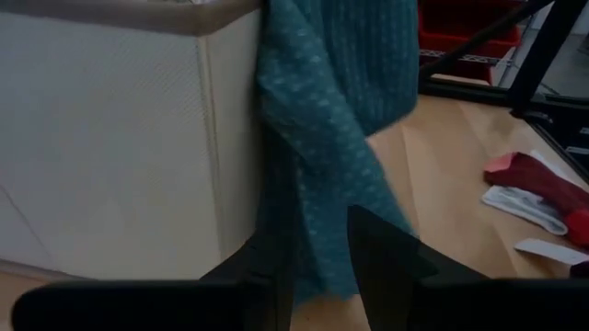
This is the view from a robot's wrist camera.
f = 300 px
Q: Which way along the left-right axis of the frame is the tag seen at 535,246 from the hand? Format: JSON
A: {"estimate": "right"}
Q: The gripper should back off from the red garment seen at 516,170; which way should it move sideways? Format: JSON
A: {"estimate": "left"}
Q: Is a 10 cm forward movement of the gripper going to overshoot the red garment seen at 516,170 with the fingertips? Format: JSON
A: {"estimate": false}
